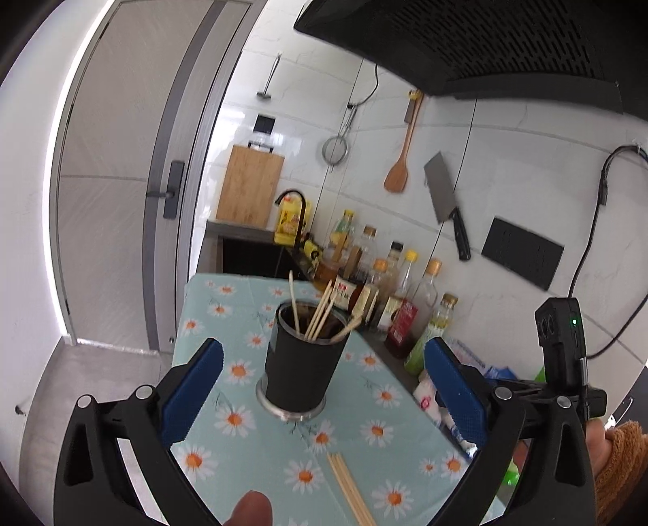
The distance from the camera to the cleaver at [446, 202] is fifty-four centimetres.
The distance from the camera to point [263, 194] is one hundred twelve centimetres.
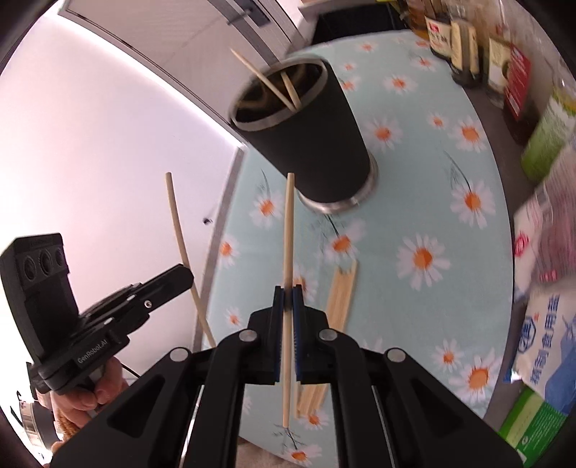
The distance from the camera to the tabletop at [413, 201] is twenty-three centimetres.
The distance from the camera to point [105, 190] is ninety-two centimetres.
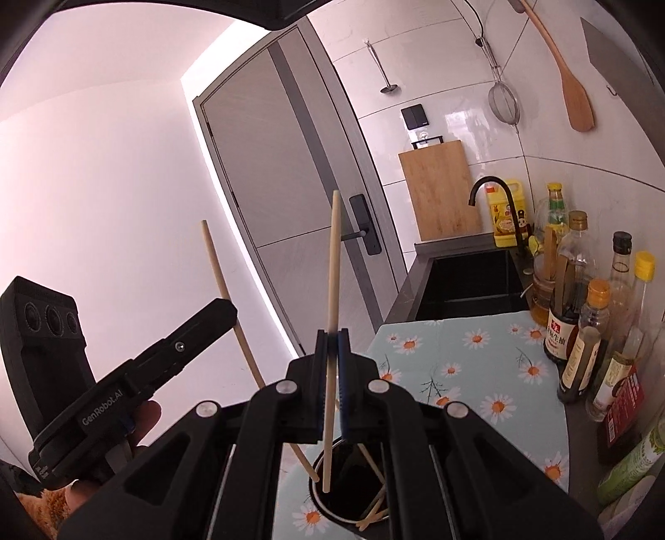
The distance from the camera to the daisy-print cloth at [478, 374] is thirty-eight centimetres.
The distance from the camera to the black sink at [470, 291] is ninety centimetres.
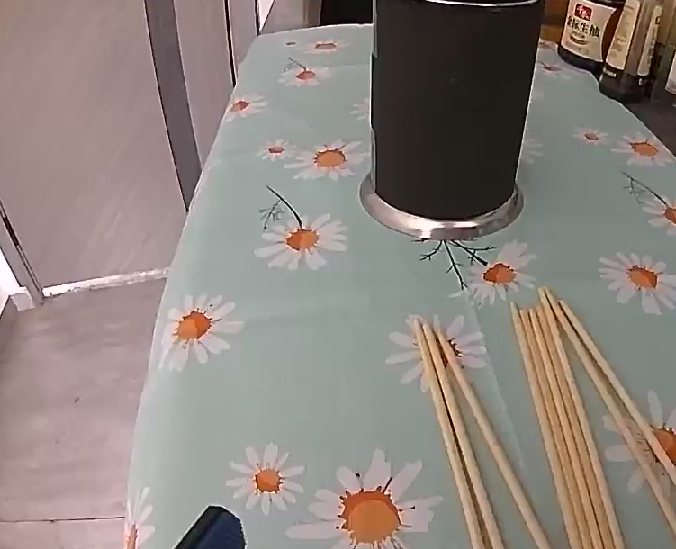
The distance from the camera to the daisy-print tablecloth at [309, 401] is twenty-eight centimetres.
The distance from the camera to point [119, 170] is one hundred forty-six centimetres.
